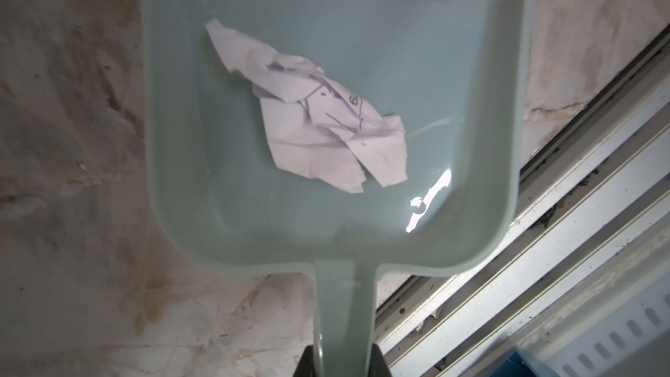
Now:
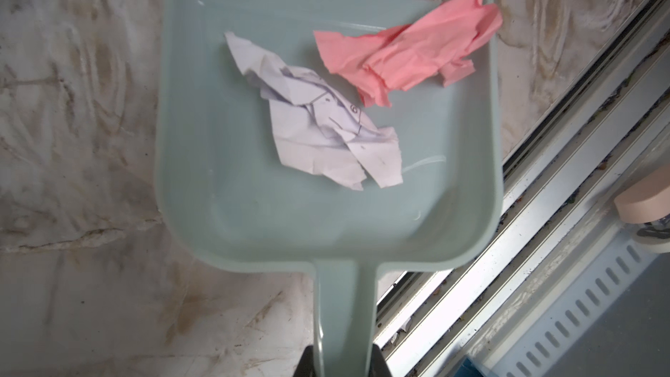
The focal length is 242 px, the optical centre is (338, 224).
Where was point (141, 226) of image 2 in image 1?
[63, 190]
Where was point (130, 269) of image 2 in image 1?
[68, 249]
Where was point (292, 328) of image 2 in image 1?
[289, 316]
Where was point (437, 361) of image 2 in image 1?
[476, 350]
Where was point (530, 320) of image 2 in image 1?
[611, 306]
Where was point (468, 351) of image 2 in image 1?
[517, 342]
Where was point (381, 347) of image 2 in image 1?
[403, 336]
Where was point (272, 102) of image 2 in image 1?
moved
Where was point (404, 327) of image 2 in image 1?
[435, 314]
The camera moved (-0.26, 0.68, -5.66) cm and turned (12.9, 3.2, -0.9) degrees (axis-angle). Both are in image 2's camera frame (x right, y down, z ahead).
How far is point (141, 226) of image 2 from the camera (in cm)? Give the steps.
Match in image 1: (63, 190)
Lens distortion: small
Without the rotation = (63, 190) rotated by (-12.9, -3.2, 0.9) degrees = (33, 240)
Shift in x = 33 − 141 = -108 px
Pixels from centre = 33 − 338 = -305 px
Depth = (focal length × move right − pixels from centre × move ahead) / shift = (242 × (-0.26) − (-305) × (-5.66)) / (-108) = (-62.92 − 1726.3) / (-108) = -1789.22 / (-108) = 16.6 cm
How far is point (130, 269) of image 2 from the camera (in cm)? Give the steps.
Match in image 1: (68, 249)
Lens distortion: small
Without the rotation = (68, 249) rotated by (-12.9, -3.2, 0.9) degrees = (19, 305)
Shift in x = 19 − 130 = -111 px
Pixels from centre = 19 − 338 = -319 px
Depth = (focal length × move right − pixels from centre × move ahead) / shift = (242 × (-0.26) − (-319) × (-5.66)) / (-111) = (-62.92 − 1805.54) / (-111) = -1868.46 / (-111) = 16.8 cm
